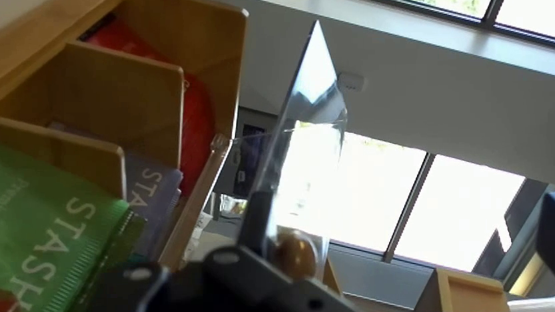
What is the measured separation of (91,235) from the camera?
0.601 ft

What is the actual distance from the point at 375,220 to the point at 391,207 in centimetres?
15.5

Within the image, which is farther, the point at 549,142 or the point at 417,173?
the point at 417,173

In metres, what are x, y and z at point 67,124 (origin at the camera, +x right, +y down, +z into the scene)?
(-0.112, -0.017, 0.272)

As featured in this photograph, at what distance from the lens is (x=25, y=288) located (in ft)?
0.511

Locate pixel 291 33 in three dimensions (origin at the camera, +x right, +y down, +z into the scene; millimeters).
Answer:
(63, -548, 2171)

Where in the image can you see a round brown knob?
[295, 254]

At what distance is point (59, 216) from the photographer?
0.591ft

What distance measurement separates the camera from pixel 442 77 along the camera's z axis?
2138 millimetres

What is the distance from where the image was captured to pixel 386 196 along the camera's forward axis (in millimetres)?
2942

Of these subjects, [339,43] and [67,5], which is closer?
[67,5]

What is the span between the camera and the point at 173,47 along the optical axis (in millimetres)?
312

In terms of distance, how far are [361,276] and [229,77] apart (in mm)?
343

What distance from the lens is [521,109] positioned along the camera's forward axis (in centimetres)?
214.8

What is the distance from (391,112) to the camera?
2.294 m

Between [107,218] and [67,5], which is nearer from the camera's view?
[107,218]

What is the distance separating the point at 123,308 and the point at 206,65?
23.7 centimetres

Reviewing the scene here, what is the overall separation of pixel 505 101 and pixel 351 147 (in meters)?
0.897
